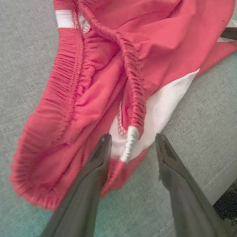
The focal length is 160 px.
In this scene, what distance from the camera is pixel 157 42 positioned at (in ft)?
0.45

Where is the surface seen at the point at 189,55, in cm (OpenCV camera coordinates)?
(7.1, -6.3, 15.7)

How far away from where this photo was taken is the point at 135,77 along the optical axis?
116mm

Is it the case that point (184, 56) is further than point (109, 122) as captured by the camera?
Yes

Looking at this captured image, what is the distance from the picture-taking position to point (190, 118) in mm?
139

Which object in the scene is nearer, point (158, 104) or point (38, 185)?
point (38, 185)

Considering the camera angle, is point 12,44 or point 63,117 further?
point 12,44

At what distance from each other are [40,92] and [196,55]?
0.482 ft

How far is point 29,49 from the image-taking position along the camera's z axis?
0.435ft

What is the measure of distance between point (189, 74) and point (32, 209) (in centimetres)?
15.9

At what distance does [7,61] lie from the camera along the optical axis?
125mm

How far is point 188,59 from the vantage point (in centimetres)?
15.5

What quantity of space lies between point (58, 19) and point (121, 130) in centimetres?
10.7

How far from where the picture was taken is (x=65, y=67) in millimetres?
126

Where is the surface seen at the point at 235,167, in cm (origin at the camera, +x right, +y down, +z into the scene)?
(10.6, 4.4, 13.3)

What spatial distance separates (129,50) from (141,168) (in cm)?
8.7

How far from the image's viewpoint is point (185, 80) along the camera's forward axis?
0.480 ft
